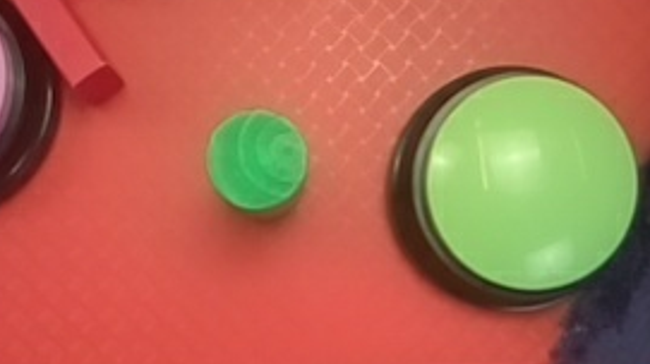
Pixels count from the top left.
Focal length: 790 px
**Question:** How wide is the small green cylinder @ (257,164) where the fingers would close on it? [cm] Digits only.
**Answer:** 3.0

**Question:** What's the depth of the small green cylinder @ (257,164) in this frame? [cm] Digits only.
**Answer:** 23.7

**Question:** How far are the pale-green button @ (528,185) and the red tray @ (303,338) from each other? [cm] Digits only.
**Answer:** 9.8

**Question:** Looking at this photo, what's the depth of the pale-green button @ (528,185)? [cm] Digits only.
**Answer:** 25.6

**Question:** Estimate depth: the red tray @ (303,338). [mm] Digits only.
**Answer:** 291

